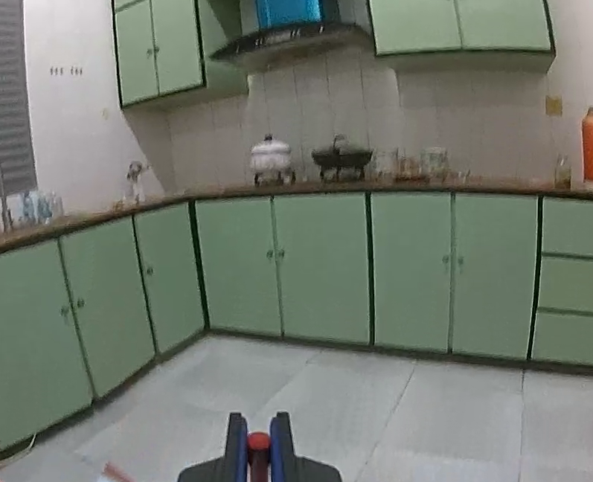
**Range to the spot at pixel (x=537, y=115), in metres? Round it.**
Relative to the camera, the spot at pixel (x=537, y=115) sits at a depth of 2.0m.

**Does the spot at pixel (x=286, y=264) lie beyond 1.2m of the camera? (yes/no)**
yes

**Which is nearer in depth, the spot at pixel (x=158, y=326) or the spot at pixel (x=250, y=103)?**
Of the spot at pixel (x=158, y=326) and the spot at pixel (x=250, y=103), the one in front from the camera's view is the spot at pixel (x=158, y=326).

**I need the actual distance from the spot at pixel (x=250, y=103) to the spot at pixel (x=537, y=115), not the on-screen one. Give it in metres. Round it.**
From the spot at pixel (x=250, y=103) to the spot at pixel (x=537, y=115) it is 1.6m.

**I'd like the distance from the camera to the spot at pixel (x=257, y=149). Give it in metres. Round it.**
The camera sees the spot at pixel (x=257, y=149) at a depth of 2.4m.

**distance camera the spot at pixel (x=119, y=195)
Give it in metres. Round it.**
From the lens, the spot at pixel (x=119, y=195) is about 2.5m away.

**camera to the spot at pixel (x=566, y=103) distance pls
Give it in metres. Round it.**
Relative to the camera, the spot at pixel (x=566, y=103) sits at a depth of 1.9m.

